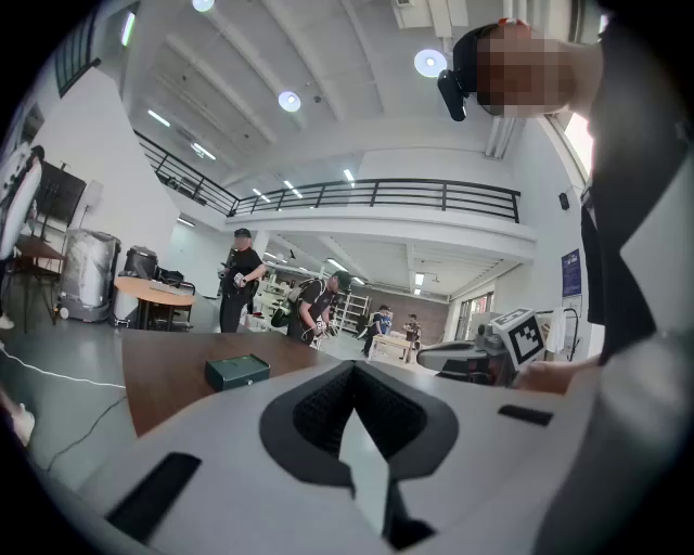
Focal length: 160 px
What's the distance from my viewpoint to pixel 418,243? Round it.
approx. 2.4 meters
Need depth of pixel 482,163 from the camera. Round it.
approx. 2.3 meters
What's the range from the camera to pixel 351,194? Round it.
approx. 3.1 meters
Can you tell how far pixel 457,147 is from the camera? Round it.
approx. 2.5 meters
